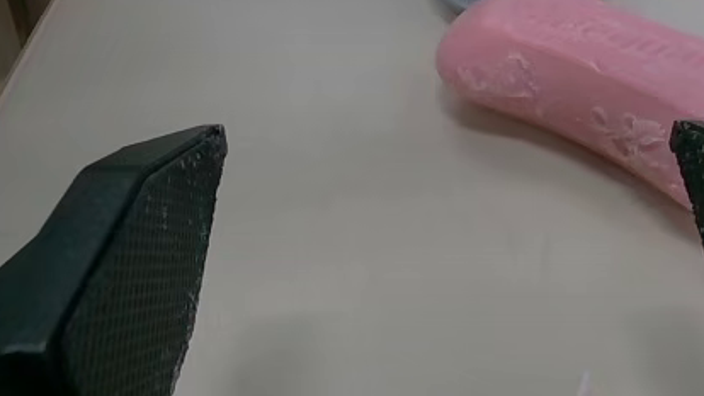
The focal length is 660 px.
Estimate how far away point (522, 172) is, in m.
0.150
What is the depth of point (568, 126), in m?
0.155
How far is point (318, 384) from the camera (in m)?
0.108
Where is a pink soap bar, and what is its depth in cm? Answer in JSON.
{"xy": [543, 53], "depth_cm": 15.7}
